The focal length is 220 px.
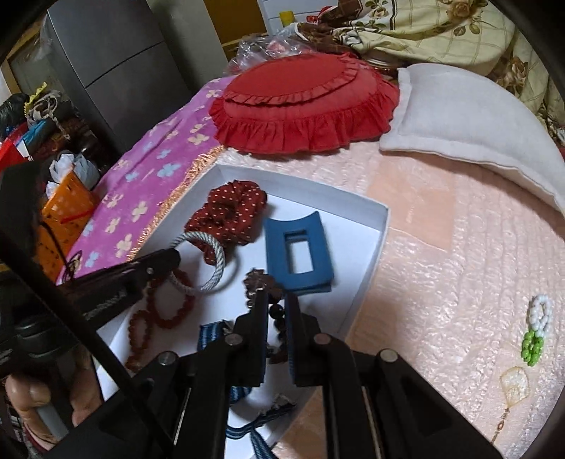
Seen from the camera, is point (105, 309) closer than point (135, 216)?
Yes

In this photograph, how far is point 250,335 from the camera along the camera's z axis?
0.08m

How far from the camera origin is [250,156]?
292mm

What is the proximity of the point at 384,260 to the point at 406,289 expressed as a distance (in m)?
0.03

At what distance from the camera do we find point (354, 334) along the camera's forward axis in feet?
0.48

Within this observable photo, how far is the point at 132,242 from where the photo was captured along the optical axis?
27.3 cm

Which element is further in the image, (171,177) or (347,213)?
(171,177)

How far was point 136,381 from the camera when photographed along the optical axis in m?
0.05

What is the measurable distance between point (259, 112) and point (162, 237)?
0.21 m

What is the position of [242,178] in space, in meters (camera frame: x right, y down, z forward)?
(-0.036, -0.074, 0.246)

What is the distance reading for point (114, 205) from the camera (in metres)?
0.35

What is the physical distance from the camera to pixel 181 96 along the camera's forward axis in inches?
41.08

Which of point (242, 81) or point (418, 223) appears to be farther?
point (242, 81)

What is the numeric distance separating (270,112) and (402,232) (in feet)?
0.71

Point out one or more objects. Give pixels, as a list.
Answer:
- beaded ring [537,328]

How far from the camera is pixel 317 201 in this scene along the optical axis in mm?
207

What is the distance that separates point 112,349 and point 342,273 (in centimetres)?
26.8

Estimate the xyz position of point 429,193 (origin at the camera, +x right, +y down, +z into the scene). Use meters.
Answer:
(0.176, -0.053, 0.191)
